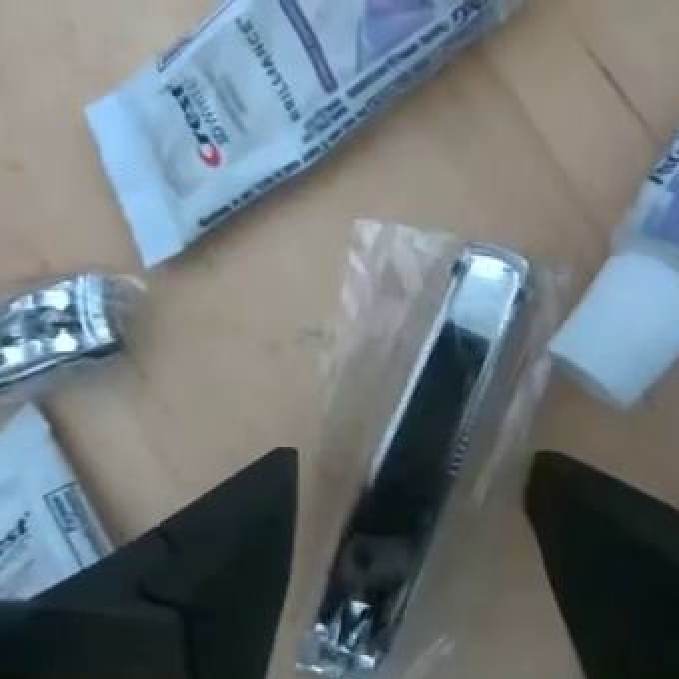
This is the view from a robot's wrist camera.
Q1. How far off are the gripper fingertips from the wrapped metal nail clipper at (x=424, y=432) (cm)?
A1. That's about 0.9 cm.

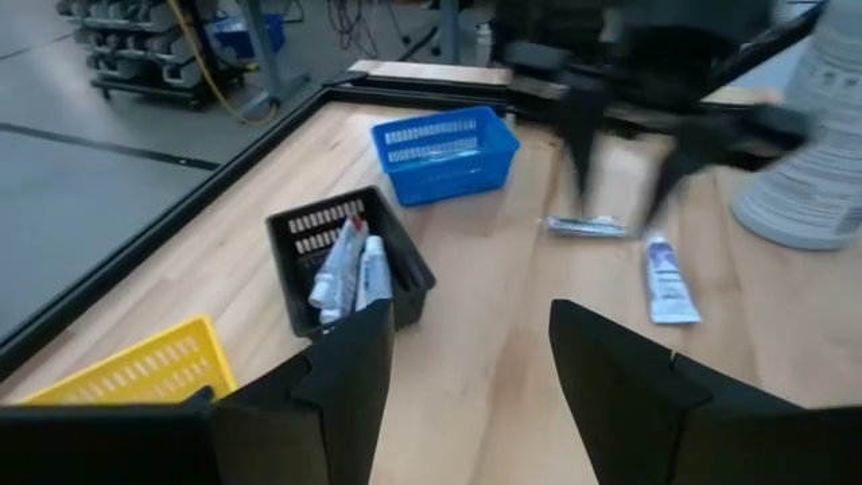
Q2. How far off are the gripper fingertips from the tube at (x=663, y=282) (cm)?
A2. That's about 32.6 cm.

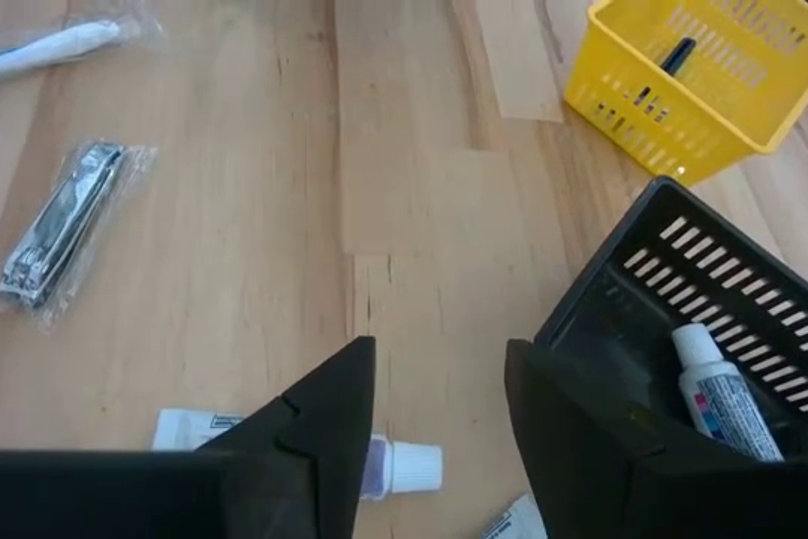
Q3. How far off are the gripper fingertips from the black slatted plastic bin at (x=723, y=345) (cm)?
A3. That's about 18.9 cm.

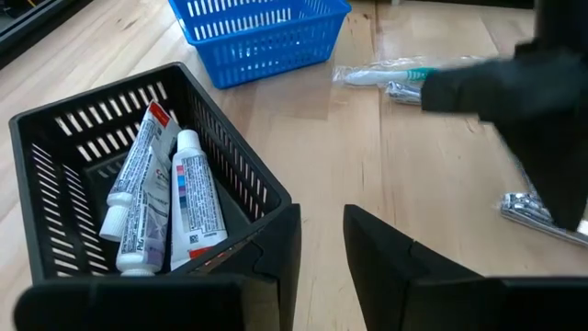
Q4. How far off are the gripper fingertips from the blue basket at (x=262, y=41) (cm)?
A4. That's about 20.5 cm.

